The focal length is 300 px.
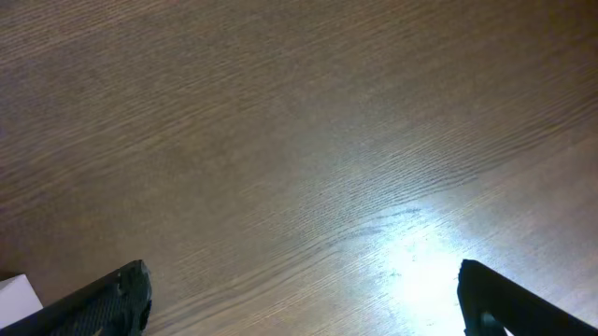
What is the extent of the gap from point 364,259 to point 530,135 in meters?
0.236

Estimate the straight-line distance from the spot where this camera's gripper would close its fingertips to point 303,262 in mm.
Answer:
222

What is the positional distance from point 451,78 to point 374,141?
0.105 meters

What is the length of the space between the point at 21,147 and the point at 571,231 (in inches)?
23.27

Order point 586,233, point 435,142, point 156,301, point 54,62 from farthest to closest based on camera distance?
point 586,233 > point 435,142 > point 156,301 > point 54,62

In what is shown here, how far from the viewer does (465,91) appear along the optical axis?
315 mm

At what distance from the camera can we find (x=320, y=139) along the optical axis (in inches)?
11.43

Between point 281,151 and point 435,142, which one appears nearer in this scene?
point 281,151

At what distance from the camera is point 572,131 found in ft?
1.158

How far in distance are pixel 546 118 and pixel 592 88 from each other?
69 mm

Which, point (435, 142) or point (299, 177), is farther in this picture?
point (435, 142)

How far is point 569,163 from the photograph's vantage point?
1.181 ft

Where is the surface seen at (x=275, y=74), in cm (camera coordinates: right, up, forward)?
(-1.9, 8.3, 27.2)

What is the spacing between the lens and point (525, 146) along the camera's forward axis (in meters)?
0.342

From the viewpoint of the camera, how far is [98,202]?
0.846ft

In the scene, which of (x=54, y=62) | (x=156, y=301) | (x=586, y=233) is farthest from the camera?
(x=586, y=233)

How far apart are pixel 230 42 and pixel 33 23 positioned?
0.147 meters

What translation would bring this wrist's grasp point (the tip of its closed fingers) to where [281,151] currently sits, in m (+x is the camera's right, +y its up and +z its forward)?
(-0.013, 0.049, 0.189)

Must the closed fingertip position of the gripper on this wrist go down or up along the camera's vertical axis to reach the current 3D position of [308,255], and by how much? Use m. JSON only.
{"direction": "down", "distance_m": 0.055}

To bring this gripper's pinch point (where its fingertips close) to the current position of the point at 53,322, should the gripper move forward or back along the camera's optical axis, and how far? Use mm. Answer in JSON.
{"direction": "back", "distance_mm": 35}

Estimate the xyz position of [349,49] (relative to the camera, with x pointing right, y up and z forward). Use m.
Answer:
(0.050, 0.109, 0.283)

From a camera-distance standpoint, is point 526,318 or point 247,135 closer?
point 526,318

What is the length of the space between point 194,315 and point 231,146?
16.8 cm

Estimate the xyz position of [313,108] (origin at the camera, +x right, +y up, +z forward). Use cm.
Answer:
(1.6, 5.5, 28.4)

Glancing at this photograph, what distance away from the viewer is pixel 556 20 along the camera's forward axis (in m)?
0.325

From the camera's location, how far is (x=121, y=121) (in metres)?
0.252

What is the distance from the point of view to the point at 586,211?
0.378 m
